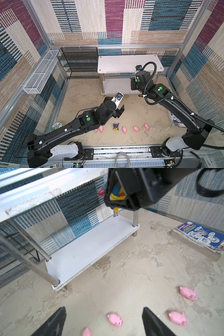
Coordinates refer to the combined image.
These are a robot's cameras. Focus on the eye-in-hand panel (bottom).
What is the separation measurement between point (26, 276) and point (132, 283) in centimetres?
57.7

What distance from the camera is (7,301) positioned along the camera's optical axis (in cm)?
42.0

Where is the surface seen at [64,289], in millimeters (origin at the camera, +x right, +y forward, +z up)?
(-213, 403, -155)

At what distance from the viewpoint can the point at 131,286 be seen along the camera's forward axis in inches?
15.56

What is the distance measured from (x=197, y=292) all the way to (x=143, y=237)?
12.19 inches

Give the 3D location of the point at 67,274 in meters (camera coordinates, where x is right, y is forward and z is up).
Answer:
(-0.191, 0.389, -0.090)

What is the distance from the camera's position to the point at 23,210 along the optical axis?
17.8 cm

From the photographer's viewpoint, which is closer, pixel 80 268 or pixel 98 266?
pixel 80 268

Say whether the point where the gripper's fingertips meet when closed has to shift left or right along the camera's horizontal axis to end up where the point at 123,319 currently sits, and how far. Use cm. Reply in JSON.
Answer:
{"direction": "right", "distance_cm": 4.8}

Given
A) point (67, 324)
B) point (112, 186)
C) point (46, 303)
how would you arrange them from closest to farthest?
point (112, 186) < point (67, 324) < point (46, 303)

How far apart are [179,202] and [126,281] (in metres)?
0.54

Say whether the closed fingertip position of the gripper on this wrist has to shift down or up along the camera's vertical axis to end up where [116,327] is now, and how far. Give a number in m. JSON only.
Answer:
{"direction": "down", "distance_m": 0.185}

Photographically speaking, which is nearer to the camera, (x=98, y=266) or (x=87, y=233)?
(x=98, y=266)

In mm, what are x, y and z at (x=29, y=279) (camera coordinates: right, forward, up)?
(-452, 479, -144)

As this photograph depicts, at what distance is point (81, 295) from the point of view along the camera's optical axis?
1.299 ft

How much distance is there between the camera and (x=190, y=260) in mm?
431

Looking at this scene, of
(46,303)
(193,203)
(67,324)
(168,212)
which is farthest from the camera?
(168,212)

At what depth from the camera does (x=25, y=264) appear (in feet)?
0.81

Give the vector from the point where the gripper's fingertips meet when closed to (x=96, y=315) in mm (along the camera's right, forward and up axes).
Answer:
(-47, 251, -169)

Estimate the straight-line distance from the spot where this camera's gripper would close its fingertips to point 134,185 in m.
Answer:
0.12

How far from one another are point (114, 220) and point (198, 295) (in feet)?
1.58

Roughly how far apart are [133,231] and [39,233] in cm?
52.2

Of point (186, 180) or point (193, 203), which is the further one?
point (193, 203)

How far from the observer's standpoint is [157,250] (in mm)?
483

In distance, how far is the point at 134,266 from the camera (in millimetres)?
446

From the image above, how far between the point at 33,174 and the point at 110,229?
40.2cm

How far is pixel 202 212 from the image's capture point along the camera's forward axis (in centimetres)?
53.2
